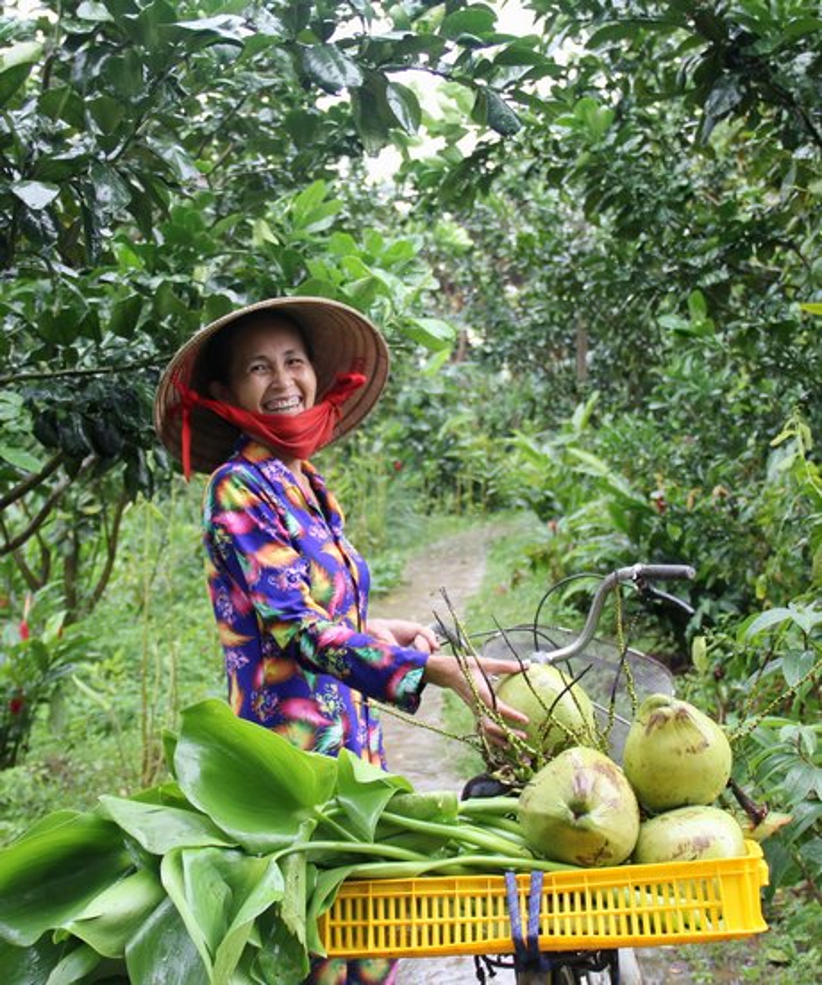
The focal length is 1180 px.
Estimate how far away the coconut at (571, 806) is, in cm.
129.6
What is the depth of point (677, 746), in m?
1.350
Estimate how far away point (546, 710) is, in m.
1.516
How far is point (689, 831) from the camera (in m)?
1.288
